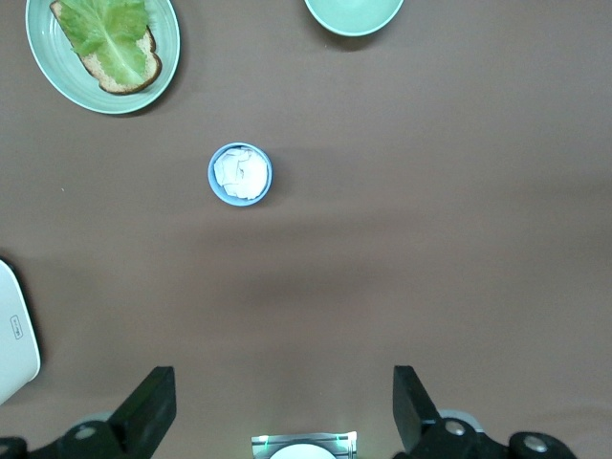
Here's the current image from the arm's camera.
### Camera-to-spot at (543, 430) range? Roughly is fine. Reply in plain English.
Close to 0.70 m.

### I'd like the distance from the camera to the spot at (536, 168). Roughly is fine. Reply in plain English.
Roughly 0.57 m from the viewpoint.

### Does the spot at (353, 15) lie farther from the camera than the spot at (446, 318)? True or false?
false

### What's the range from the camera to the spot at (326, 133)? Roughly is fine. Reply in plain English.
0.55 m.

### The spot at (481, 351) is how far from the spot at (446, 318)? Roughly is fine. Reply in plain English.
It comes to 0.10 m.

